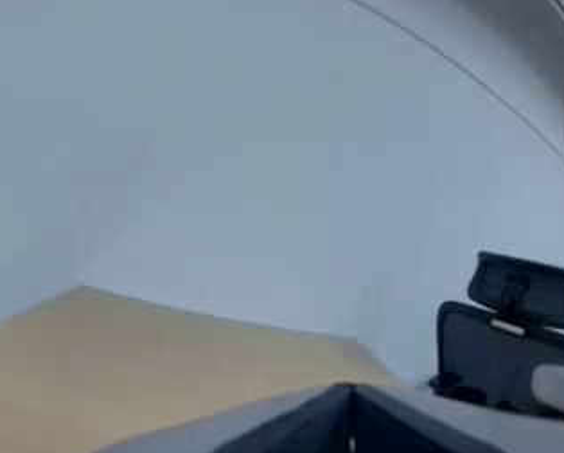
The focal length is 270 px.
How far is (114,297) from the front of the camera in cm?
78.4

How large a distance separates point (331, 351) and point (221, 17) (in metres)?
1.223

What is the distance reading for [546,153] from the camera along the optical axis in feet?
4.092

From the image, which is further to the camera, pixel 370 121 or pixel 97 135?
pixel 370 121

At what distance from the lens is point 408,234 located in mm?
1022

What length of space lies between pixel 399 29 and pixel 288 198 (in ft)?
3.114

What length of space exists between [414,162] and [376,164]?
185 mm

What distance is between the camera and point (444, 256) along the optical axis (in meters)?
1.058

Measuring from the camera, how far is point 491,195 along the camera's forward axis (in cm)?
112.4

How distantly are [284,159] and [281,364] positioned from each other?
2.122 feet

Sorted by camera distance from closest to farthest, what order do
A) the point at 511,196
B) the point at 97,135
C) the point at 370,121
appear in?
the point at 97,135 < the point at 370,121 < the point at 511,196

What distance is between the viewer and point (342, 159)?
38.13 inches

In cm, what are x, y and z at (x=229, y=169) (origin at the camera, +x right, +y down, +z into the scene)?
(-17.4, -18.5, 89.6)

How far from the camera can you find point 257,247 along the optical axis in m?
0.910

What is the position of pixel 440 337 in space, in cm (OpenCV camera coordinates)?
(52.0, 36.7, 75.1)

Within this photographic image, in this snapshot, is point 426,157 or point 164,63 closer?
point 164,63

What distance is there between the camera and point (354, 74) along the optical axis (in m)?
0.982

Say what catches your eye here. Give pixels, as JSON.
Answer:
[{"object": "tabletop", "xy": [24, 374]}]
